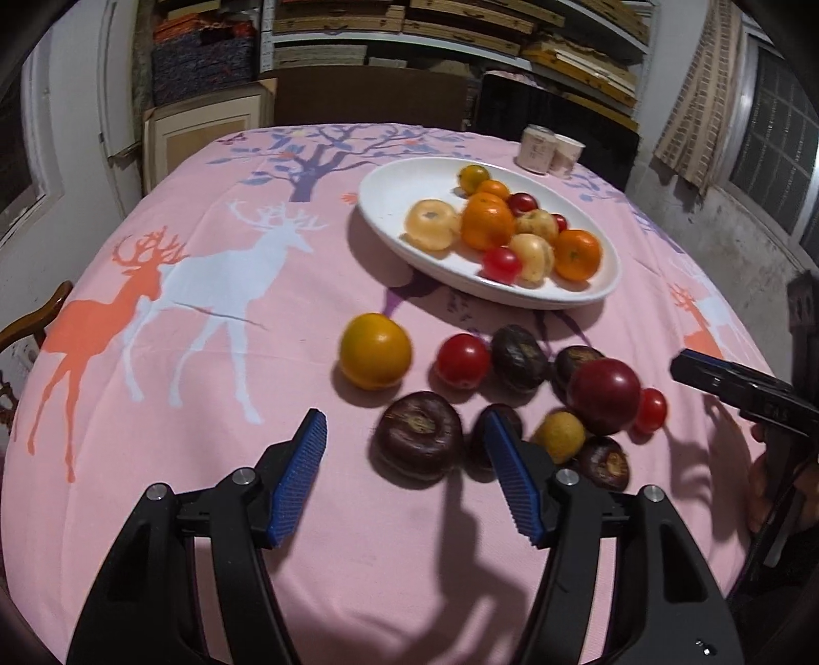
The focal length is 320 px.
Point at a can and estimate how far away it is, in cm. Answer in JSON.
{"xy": [538, 144], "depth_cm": 45.6}
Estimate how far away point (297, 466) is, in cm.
8.7
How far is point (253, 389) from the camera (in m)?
0.149
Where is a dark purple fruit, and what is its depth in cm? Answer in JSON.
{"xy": [419, 433], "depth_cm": 13.2}
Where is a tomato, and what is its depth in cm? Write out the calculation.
Pixel: (461, 363)
Edges: (449, 384), (477, 337)
Size in pixels = sqrt((477 - 449)**2 + (384 - 337)**2) = 55 px
Physical size ~ 2.9 cm
Depth = focal length * physical size / size in pixels = 320 * 2.9 / 55 = 16.9 cm
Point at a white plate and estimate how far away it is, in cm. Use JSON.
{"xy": [393, 187], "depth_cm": 29.6}
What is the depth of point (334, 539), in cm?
11.0
